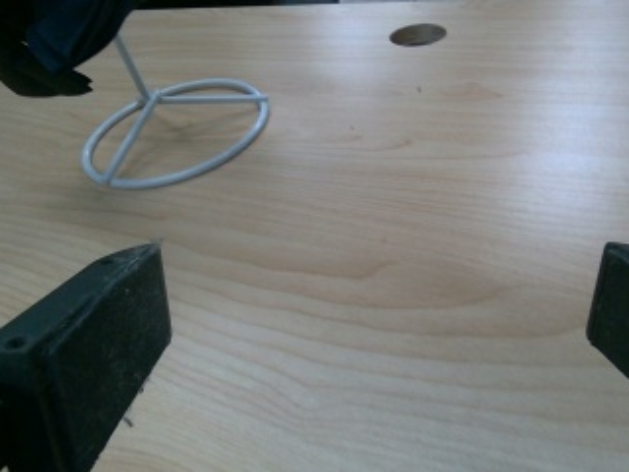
Prompt: Could you work out the distance between the point at (427, 185) and the point at (303, 101)? Answer in mm. A rough figure will do. Return JSON.
Response: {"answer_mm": 135}

Prompt: Estimate the camera's range to the point at (244, 118). Answer in mm. A rough figure will do. Return JSON.
Response: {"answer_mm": 314}

Prompt: quick check: the point at (118, 297) or the point at (427, 185) closer to cam? Return JSON.
Response: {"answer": "point at (118, 297)"}

